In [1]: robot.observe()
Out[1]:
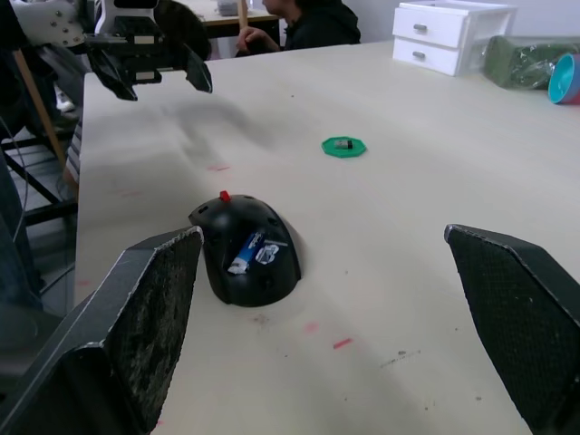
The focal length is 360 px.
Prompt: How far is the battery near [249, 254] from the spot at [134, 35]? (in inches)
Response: The distance is about 10 inches.

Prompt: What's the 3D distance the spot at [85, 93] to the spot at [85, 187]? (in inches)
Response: Straight line: 13 inches.

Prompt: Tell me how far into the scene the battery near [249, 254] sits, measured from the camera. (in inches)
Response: Estimated at 9 inches.

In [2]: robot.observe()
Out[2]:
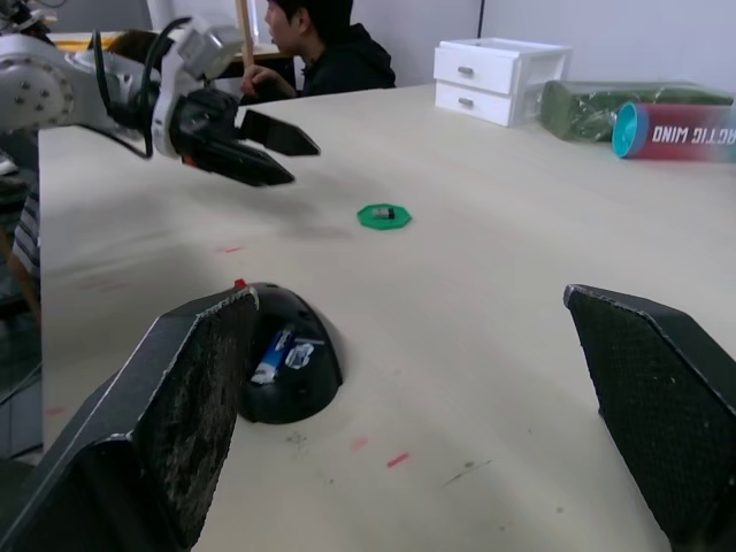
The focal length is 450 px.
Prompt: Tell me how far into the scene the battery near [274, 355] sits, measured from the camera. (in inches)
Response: About 9 inches from the camera.

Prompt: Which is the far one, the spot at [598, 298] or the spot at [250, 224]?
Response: The spot at [250, 224] is more distant.

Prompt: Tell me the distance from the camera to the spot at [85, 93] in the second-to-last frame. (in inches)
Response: Around 23 inches.

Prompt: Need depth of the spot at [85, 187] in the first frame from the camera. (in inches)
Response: Roughly 13 inches.

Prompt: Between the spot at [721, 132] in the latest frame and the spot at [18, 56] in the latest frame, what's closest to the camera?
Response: I'd say the spot at [18, 56] in the latest frame.

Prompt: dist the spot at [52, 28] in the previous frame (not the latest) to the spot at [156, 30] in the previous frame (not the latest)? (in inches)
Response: 5 inches

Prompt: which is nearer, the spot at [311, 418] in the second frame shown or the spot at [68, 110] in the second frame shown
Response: The spot at [311, 418] in the second frame shown is in front.

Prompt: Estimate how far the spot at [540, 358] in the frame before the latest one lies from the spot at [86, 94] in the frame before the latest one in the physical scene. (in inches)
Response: Close to 27 inches.

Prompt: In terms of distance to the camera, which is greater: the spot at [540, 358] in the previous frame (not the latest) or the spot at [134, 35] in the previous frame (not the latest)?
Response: The spot at [134, 35] in the previous frame (not the latest) is the farther one.

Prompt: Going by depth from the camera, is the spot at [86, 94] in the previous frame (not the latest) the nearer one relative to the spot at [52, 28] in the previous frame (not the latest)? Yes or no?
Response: no

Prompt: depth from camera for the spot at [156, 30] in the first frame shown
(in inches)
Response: Around 13 inches.

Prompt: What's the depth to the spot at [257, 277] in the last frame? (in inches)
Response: 13 inches, roughly.

